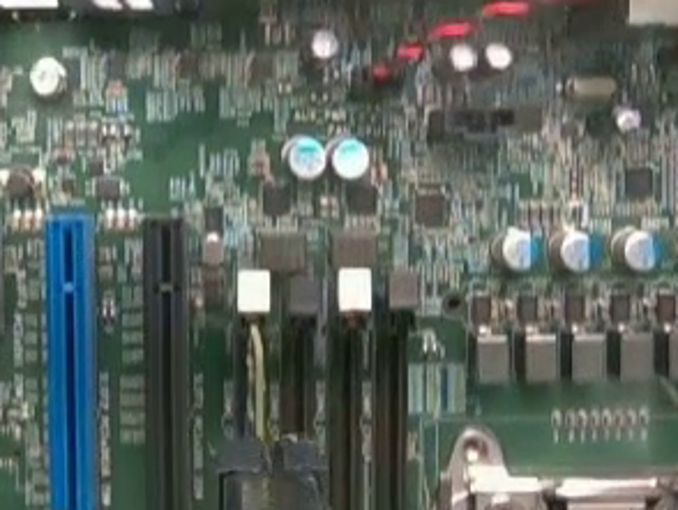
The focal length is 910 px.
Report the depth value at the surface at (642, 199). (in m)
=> About 0.208 meters.
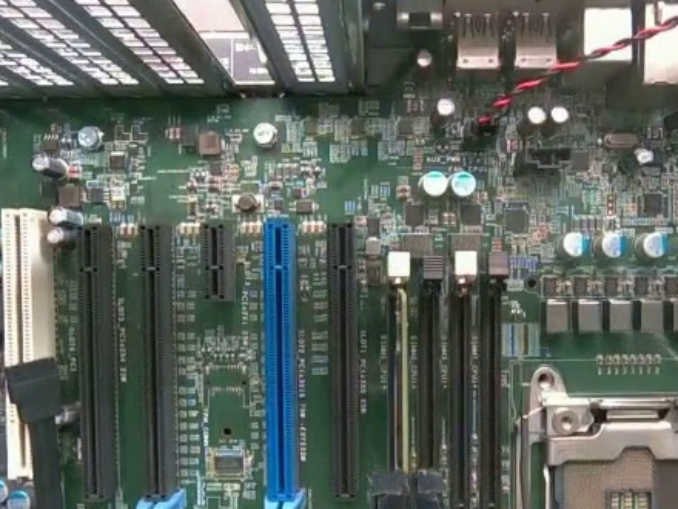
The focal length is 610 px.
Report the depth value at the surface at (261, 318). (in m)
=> About 0.205 meters.
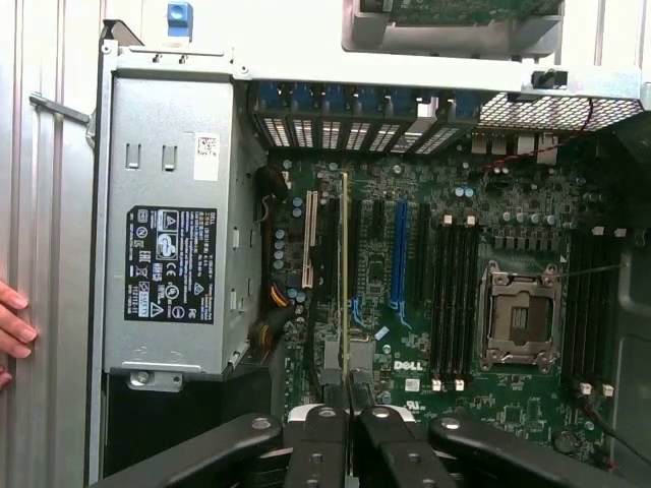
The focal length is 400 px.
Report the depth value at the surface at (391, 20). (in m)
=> About 0.357 meters.
